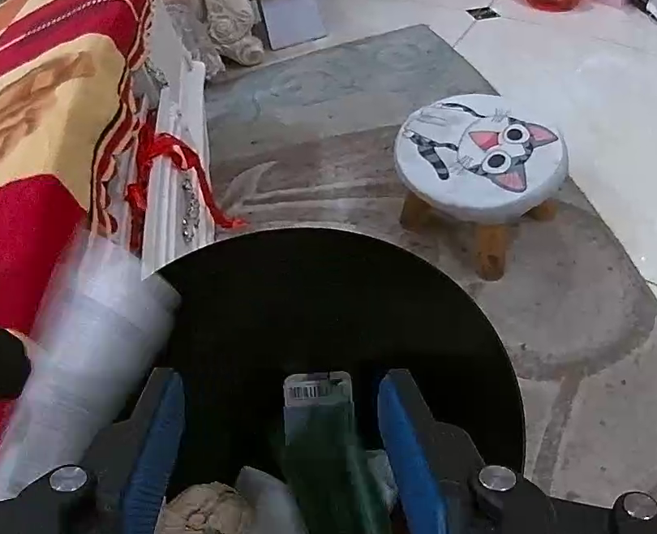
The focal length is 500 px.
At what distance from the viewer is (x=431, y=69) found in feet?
3.822

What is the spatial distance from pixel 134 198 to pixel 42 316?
29.3cm

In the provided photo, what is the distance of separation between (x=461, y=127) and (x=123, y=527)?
0.760 meters

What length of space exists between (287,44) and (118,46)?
980 millimetres

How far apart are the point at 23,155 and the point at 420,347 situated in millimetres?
309

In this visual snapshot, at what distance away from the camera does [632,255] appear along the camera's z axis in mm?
743

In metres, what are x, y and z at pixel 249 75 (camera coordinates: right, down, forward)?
(-0.211, -0.532, 1.307)

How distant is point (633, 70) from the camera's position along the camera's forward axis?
106.8 cm

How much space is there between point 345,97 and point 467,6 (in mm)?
621

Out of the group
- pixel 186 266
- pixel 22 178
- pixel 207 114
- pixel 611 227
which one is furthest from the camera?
pixel 207 114

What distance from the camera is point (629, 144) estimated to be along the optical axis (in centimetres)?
90.7

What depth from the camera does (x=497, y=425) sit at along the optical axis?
0.172 meters

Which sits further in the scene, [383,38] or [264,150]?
[383,38]

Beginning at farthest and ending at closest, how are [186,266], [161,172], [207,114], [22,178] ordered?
[207,114]
[161,172]
[22,178]
[186,266]

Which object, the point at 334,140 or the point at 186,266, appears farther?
the point at 334,140

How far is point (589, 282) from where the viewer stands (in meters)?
0.729

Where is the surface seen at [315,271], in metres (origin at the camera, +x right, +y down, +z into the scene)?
(-0.006, 0.002, 0.243)

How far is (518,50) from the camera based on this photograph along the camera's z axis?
1.179 meters

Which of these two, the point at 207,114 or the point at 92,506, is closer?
the point at 92,506

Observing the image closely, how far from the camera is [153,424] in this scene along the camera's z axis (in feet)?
0.317

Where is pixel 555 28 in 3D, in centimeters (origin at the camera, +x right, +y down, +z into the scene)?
(67.9, -68.0, 123.7)

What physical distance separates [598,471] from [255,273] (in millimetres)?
567

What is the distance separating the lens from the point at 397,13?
1409 millimetres
